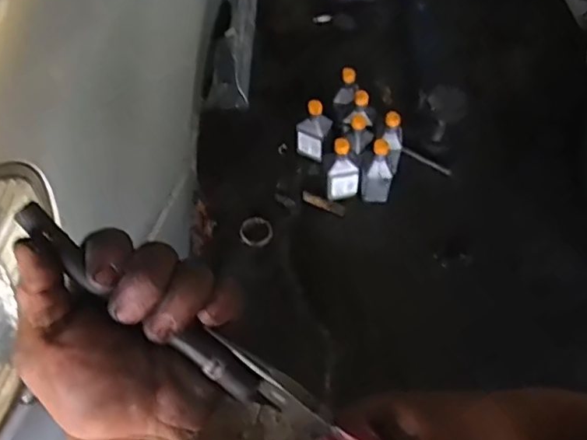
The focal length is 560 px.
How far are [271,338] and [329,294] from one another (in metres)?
0.23

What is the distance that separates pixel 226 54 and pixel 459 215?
3.186 ft

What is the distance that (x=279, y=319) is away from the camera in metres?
1.59

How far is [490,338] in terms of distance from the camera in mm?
1825

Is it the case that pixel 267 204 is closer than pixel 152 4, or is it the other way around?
pixel 152 4

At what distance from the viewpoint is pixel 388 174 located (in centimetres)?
165.2

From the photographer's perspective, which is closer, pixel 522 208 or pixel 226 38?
pixel 226 38

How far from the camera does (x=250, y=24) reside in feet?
5.14

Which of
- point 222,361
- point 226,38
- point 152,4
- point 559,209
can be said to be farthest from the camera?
point 559,209

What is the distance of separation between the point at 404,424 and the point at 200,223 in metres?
0.87

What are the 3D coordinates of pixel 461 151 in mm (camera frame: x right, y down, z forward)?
(528, -217, 1779)

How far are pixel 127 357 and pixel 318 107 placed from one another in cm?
148.9

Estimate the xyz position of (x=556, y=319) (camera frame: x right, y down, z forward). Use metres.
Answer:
(0.777, 0.295, 1.694)

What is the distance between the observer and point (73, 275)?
29.1cm

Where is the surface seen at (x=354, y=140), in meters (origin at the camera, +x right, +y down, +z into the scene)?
(0.188, -0.246, 1.729)

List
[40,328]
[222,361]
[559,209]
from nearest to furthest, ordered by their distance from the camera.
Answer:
[40,328] < [222,361] < [559,209]

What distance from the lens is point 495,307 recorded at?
180.6 centimetres

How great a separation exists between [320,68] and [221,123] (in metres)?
0.53

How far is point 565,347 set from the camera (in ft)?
5.53

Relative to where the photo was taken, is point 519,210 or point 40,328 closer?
point 40,328

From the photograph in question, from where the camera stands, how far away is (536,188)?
5.697 ft

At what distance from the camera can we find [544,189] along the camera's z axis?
68.02 inches

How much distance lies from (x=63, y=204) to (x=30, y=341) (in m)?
0.34
